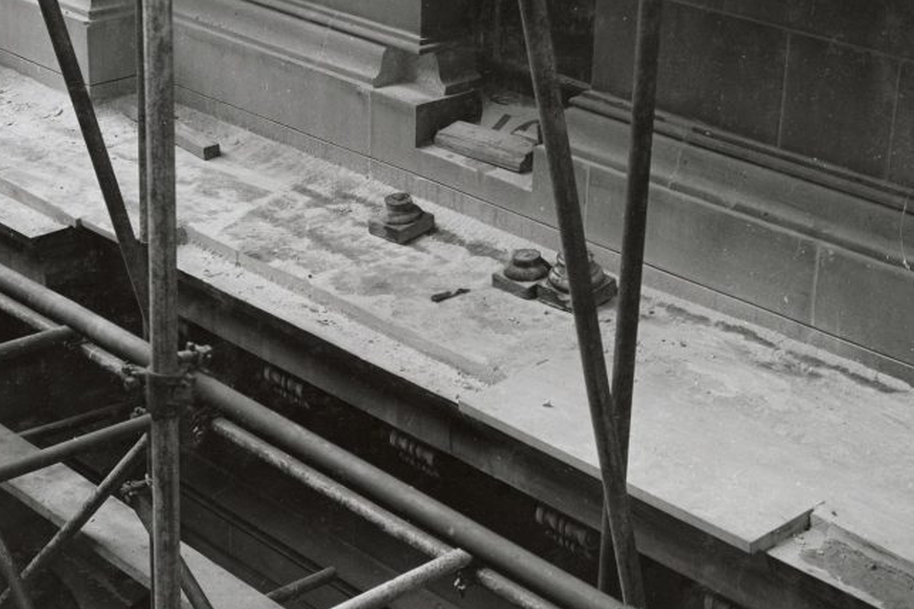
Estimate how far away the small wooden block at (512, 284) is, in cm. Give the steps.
Endpoints: (491, 279), (538, 291)
Real span ≈ 22.7 cm
Span in pixels = √((538 − 491)² + (291 − 279)²) = 49 px
Focal length ≈ 1790 px
Depth = focal length × real span ÷ span in pixels = 1790 × 22.7 ÷ 49 = 829.2 cm
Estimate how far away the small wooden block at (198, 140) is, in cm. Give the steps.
Endpoints: (174, 131), (221, 156)
Real span ≈ 30.2 cm
Span in pixels = √((221 − 174)² + (156 − 131)²) = 53 px
Depth = focal length × real span ÷ span in pixels = 1790 × 30.2 ÷ 53 = 1020.0 cm
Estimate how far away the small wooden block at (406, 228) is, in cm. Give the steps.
Endpoints: (368, 232), (435, 223)
Real span ≈ 33.8 cm
Span in pixels = √((435 − 368)² + (232 − 223)²) = 68 px
Depth = focal length × real span ÷ span in pixels = 1790 × 33.8 ÷ 68 = 889.7 cm
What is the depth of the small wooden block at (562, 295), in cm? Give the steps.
Endpoints: (536, 293), (617, 293)
Real span ≈ 37.5 cm
Span in pixels = 617 − 536 = 81 px
Depth = focal length × real span ÷ span in pixels = 1790 × 37.5 ÷ 81 = 828.7 cm
